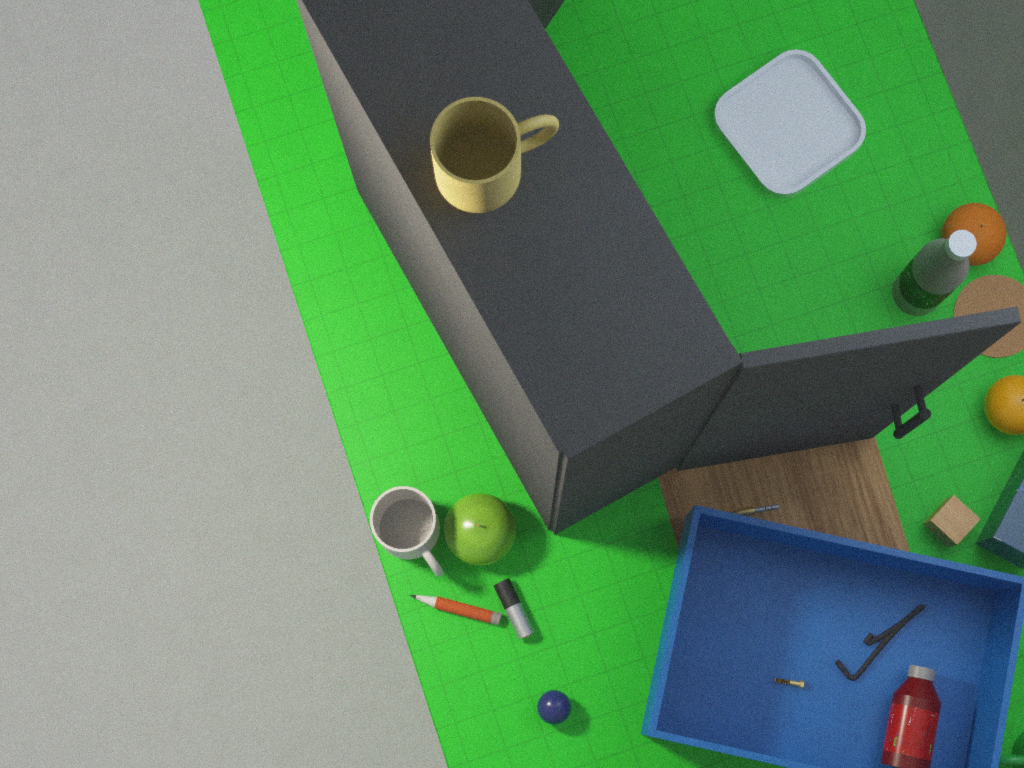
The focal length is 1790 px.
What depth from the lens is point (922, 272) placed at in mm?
2028

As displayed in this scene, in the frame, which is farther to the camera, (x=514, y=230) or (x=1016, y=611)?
(x=1016, y=611)

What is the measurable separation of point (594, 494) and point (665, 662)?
0.219 meters

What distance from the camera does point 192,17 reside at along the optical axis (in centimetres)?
306.9

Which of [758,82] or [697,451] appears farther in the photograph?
[758,82]

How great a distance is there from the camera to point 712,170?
220.1 centimetres

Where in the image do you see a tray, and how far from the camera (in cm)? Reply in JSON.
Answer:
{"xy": [789, 124], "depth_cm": 220.8}

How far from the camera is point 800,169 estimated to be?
2198 millimetres

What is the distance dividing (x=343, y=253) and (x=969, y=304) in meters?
0.761

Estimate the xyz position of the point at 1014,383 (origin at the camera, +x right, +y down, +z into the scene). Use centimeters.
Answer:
(58.7, -0.1, 209.1)

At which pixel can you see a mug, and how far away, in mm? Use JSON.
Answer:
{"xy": [406, 525], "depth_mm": 2122}

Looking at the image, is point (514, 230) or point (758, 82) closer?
point (514, 230)

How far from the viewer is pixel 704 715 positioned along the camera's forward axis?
208.1 centimetres

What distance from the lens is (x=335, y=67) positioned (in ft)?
5.188

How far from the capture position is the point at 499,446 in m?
2.142

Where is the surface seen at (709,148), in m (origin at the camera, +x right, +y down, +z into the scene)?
(0.243, -0.290, 2.206)

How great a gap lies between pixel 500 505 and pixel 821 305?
1.527ft

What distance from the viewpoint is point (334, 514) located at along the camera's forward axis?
9.562 feet

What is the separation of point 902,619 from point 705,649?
23.3 centimetres
